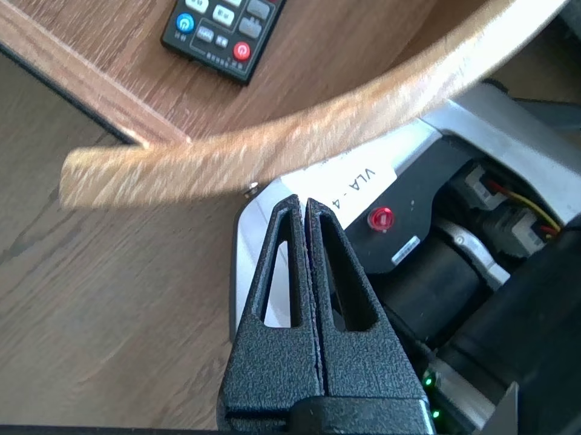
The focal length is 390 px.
the spot at <341, 193>-the spot at <219, 244> closer to camera - The spot at <341, 193>
the spot at <43, 282> depth estimate - 70 cm
the spot at <539, 48> range from camera - 74 cm
measured depth of the spot at <569, 117> - 51 cm
the spot at <28, 98> depth estimate - 66 cm
distance camera to the spot at <539, 226> - 54 cm
the spot at <539, 48> to the spot at <569, 117> straight line - 31 cm
